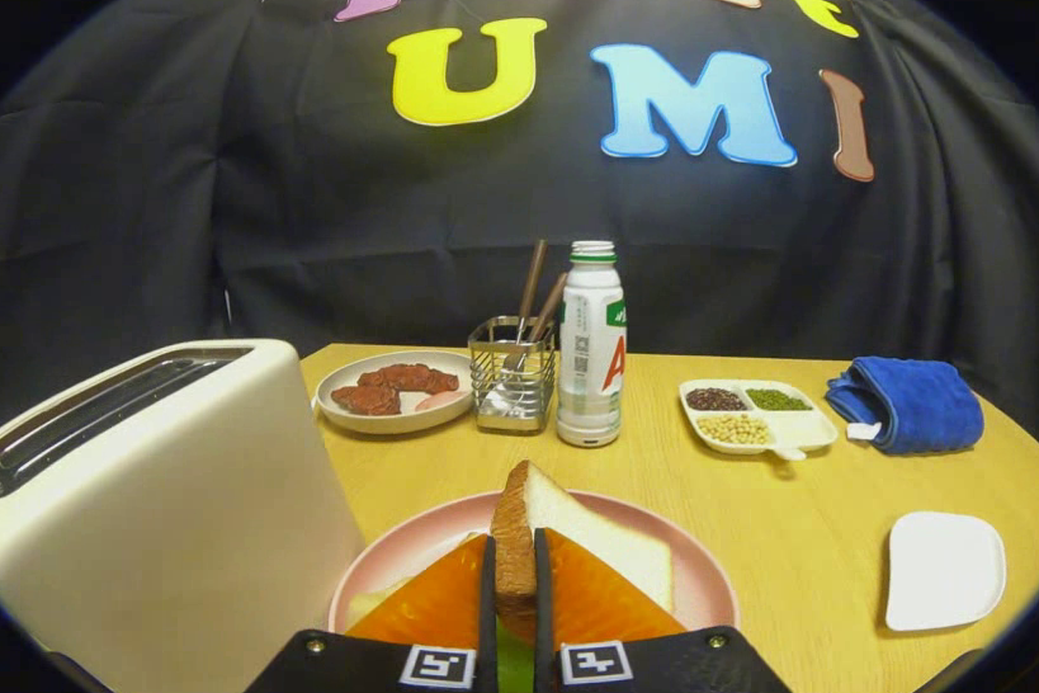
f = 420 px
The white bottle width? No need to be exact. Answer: 6 cm
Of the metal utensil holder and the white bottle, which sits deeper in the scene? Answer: the metal utensil holder
